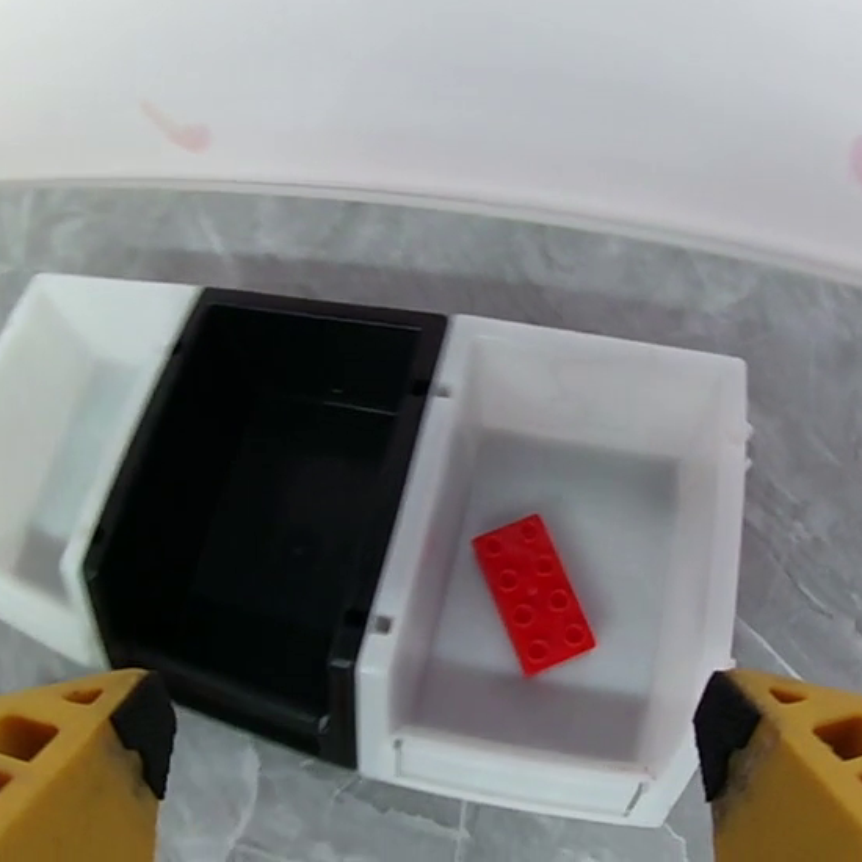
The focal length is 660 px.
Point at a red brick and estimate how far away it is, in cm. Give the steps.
Location: (535, 593)
Endpoints: (497, 610), (567, 579)
Apparent size = sqrt((567 - 497)^2 + (610 - 579)^2) = 77 px
Real size: about 3.2 cm
Distance = focal length * real size / apparent size = 660 * 3.2 / 77 = 27.4 cm
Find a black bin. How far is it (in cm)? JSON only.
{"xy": [303, 320], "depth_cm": 27.7}
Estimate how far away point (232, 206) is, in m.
0.43
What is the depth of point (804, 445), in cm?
29.6
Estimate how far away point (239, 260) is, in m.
0.41
